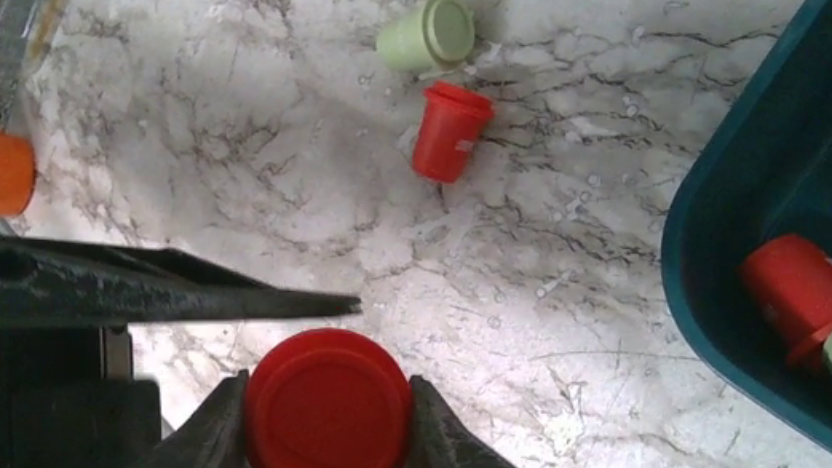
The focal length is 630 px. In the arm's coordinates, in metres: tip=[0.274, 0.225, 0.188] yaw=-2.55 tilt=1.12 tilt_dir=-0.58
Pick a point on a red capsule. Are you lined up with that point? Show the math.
Red capsule: pixel (328, 409)
Spot straight below the gripper: (570, 388)
Gap right in the picture ≈ 0.019 m (as if seen from straight overhead; perspective puts the point's pixel left of the landing spot)
Gap up in the picture ≈ -0.002 m
Picture right, in the arm's axes = (cos(yaw), sin(yaw)) = (cos(-2.55), sin(-2.55)) = (-0.830, -0.558)
Picture up, in the arm's axes = (-sin(yaw), cos(yaw)) = (0.558, -0.830)
Move = gap right × picture right + gap up × picture up = 0.019 × (-0.830, -0.558) + (-0.002) × (0.558, -0.830) = (-0.017, -0.009) m
New position = tip + move = (0.274, 0.225) + (-0.017, -0.009) = (0.257, 0.216) m
Distance to move = √((-0.017)² + (-0.009)²) = 0.019 m
Lined up (within 0.02 m)? 0.019 < 0.02, so yes
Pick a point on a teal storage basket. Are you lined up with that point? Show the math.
Teal storage basket: pixel (783, 221)
Spot straight below the gripper: (570, 388)
Gap right in the picture ≈ 0.085 m
Gap up in the picture ≈ 0.061 m
Picture right, in the arm's axes = (cos(yaw), sin(yaw)) = (cos(-2.55), sin(-2.55)) = (-0.830, -0.558)
Picture up, in the arm's axes = (-sin(yaw), cos(yaw)) = (0.558, -0.830)
Move = gap right × picture right + gap up × picture up = 0.085 × (-0.830, -0.558) + 0.061 × (0.558, -0.830) = (-0.037, -0.098) m
New position = tip + move = (0.274, 0.225) + (-0.037, -0.098) = (0.237, 0.127) m
Distance to move = √((-0.037)² + (-0.098)²) = 0.105 m
Lined up (within 0.02 m)? 0.105 ≥ 0.02, so no
